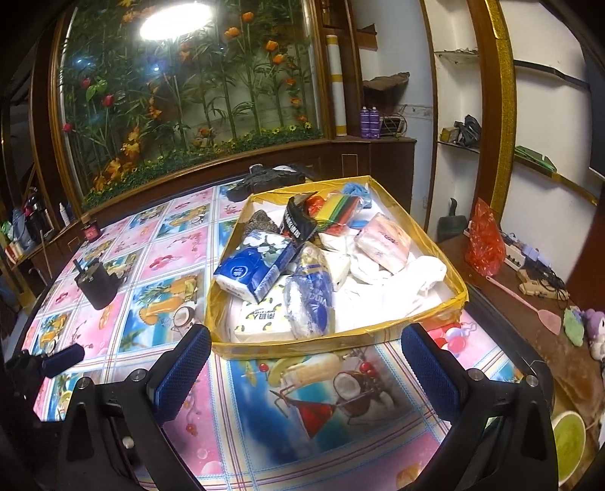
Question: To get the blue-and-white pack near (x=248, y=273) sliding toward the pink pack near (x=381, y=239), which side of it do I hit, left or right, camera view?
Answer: left

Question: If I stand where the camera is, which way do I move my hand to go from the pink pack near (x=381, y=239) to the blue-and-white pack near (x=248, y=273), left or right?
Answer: left

